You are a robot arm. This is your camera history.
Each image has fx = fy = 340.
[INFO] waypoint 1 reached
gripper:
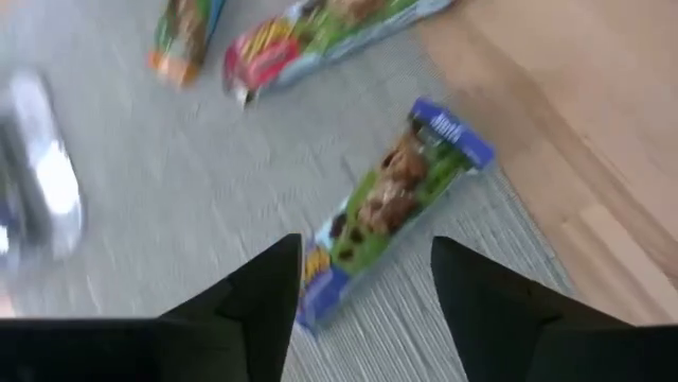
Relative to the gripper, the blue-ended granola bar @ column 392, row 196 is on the right.
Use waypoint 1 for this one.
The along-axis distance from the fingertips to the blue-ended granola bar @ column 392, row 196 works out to 0.058 metres.
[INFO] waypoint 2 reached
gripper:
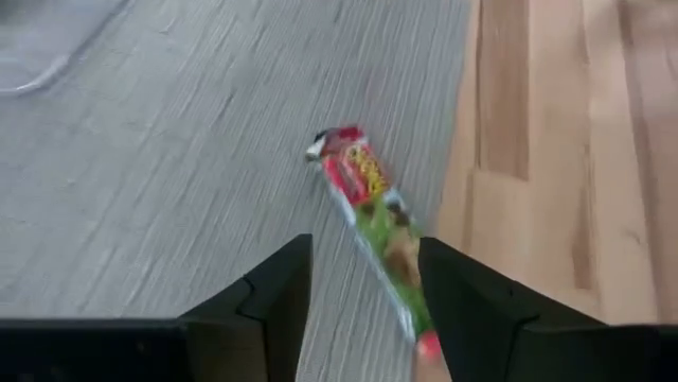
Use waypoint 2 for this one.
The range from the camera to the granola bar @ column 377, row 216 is 0.197 metres.
